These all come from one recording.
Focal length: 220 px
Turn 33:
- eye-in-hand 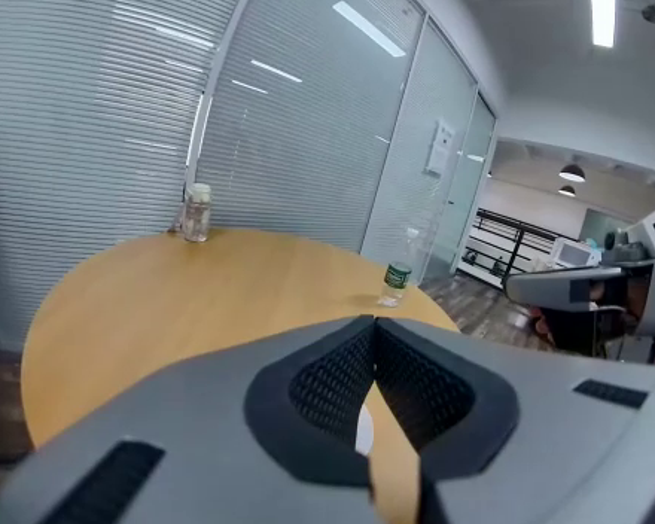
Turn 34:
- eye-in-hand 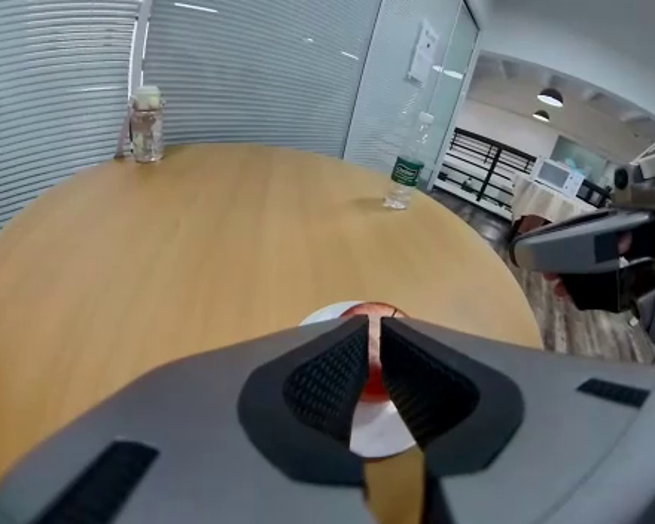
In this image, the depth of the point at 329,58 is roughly 81 centimetres.
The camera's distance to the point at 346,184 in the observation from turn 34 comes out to 57 centimetres.
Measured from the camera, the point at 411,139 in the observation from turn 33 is 139 centimetres away.
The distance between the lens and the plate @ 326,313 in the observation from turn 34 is 26 centimetres.
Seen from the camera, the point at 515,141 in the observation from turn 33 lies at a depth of 211 centimetres.
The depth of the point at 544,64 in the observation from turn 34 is 121 centimetres.
